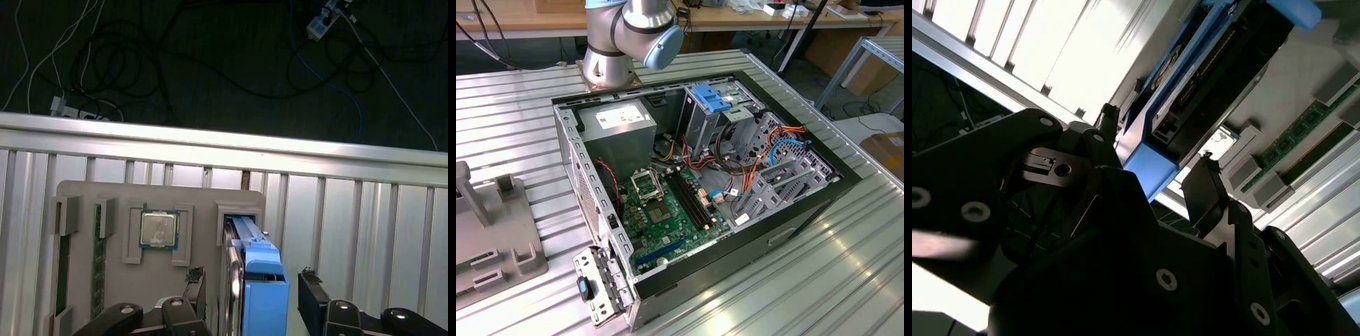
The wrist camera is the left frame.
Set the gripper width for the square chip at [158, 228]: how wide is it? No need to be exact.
34 millimetres.
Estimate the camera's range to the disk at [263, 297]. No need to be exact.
126 millimetres.
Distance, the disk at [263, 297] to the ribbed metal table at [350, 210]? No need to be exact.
200 millimetres.
